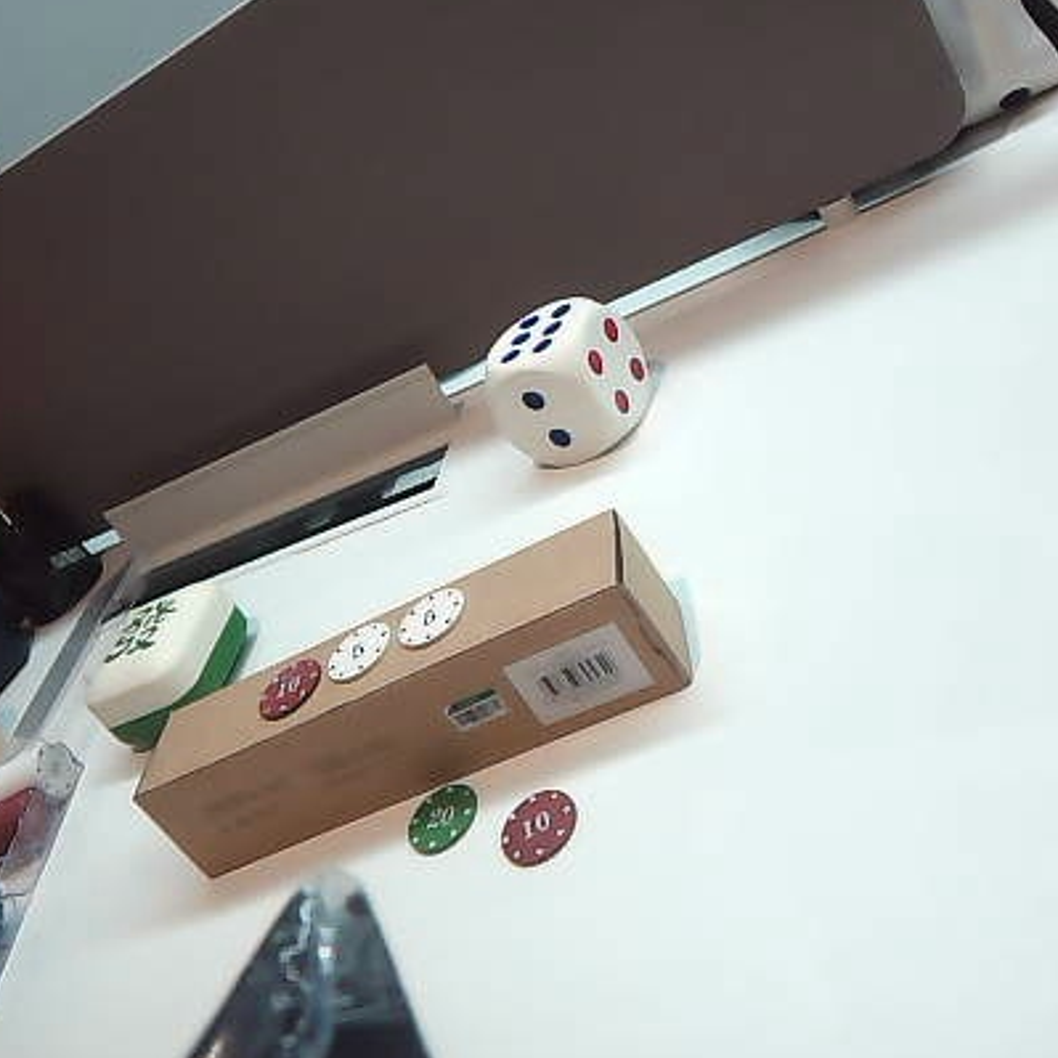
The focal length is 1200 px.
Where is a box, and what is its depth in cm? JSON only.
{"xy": [566, 635], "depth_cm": 55.5}
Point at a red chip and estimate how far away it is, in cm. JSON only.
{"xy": [542, 825], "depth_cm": 54.3}
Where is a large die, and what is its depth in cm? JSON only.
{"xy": [571, 383], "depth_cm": 74.8}
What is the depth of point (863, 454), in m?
0.625
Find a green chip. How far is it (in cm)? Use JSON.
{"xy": [441, 820], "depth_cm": 58.6}
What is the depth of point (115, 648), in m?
0.821
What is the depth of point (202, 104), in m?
0.876
